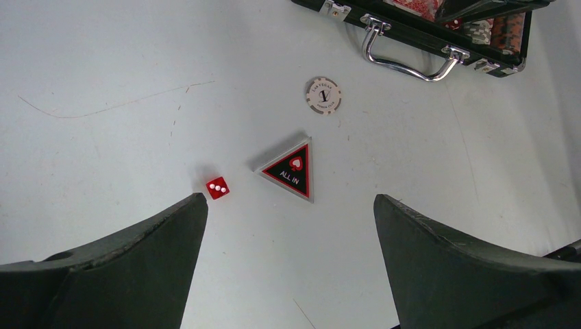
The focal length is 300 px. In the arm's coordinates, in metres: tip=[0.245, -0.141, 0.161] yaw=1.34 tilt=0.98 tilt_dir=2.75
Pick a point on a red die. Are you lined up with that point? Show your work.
Red die: at (216, 186)
Where the gripper would land if lowered straight down: (253, 194)
Error right in the image ≈ -0.037 m
Error up in the image ≈ 0.008 m
Image right, in the arm's axes = (cos(yaw), sin(yaw)) = (cos(1.34), sin(1.34)) = (0.229, 0.973)
Image up, in the arm's axes = (-sin(yaw), cos(yaw)) = (-0.973, 0.229)
Move = error right · image right + error up · image up = -0.037 · (0.229, 0.973) + 0.008 · (-0.973, 0.229) = (-0.016, -0.034) m
Goal = tip + move = (0.245, -0.141) + (-0.016, -0.034) = (0.229, -0.175) m
Distance to move = √((-0.016)² + (-0.034)²) = 0.038 m
Lined up (within 0.02 m)? 0.038 ≥ 0.02, so no
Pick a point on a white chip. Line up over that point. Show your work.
White chip: at (323, 90)
Where the gripper would land if lowered straight down: (253, 194)
Error right in the image ≈ 0.074 m
Error up in the image ≈ 0.113 m
Image right, in the arm's axes = (cos(yaw), sin(yaw)) = (cos(1.34), sin(1.34)) = (0.229, 0.973)
Image up, in the arm's axes = (-sin(yaw), cos(yaw)) = (-0.973, 0.229)
Move = error right · image right + error up · image up = 0.074 · (0.229, 0.973) + 0.113 · (-0.973, 0.229) = (-0.093, 0.098) m
Goal = tip + move = (0.245, -0.141) + (-0.093, 0.098) = (0.152, -0.043) m
Distance to move = √((-0.093)² + 0.098²) = 0.135 m
Lined up before the move (within 0.02 m)? 0.135 ≥ 0.02, so no
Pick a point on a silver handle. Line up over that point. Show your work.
Silver handle: at (378, 27)
Where the gripper would land if lowered straight down: (253, 194)
Error right in the image ≈ 0.127 m
Error up in the image ≈ 0.178 m
Image right, in the arm's axes = (cos(yaw), sin(yaw)) = (cos(1.34), sin(1.34)) = (0.229, 0.973)
Image up, in the arm's axes = (-sin(yaw), cos(yaw)) = (-0.973, 0.229)
Move = error right · image right + error up · image up = 0.127 · (0.229, 0.973) + 0.178 · (-0.973, 0.229) = (-0.144, 0.164) m
Goal = tip + move = (0.245, -0.141) + (-0.144, 0.164) = (0.101, 0.023) m
Distance to move = √((-0.144)² + 0.164²) = 0.218 m
Lined up before the move (within 0.02 m)? 0.218 ≥ 0.02, so no
